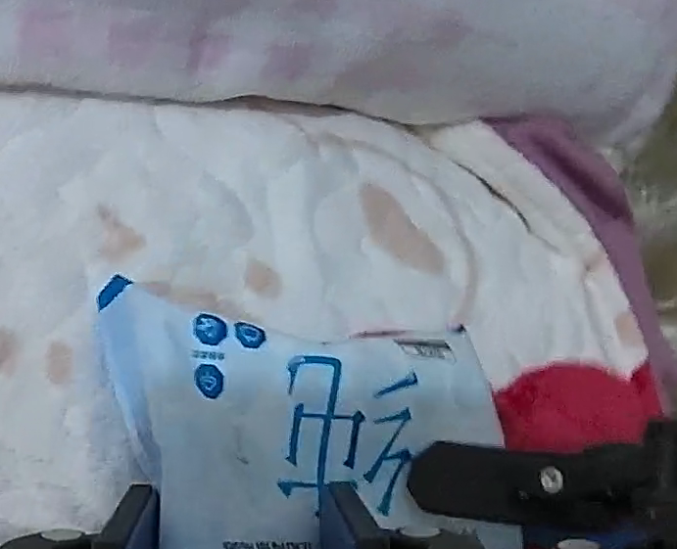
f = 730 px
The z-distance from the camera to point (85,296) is 17.9 cm.
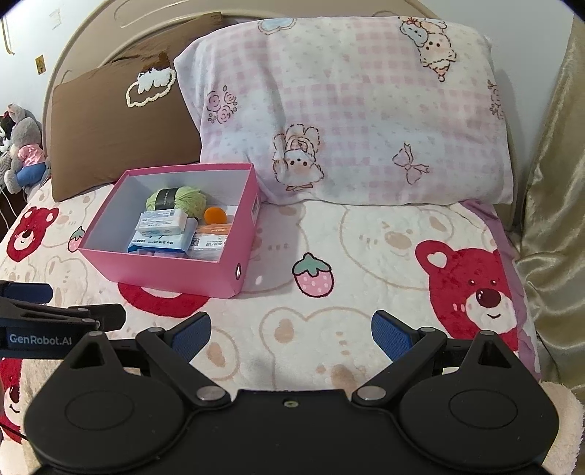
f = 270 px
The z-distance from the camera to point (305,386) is 33.1 cm.
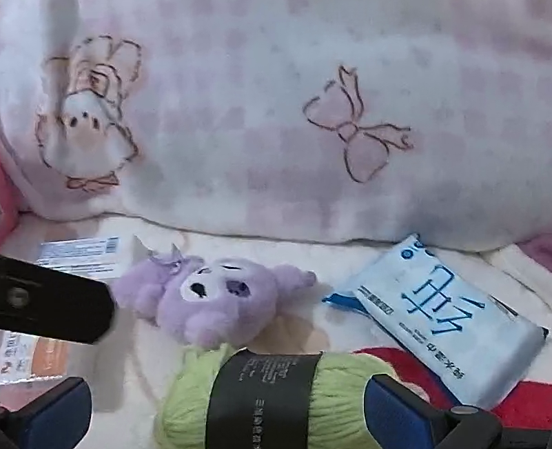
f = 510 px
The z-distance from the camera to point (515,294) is 31.6 cm.
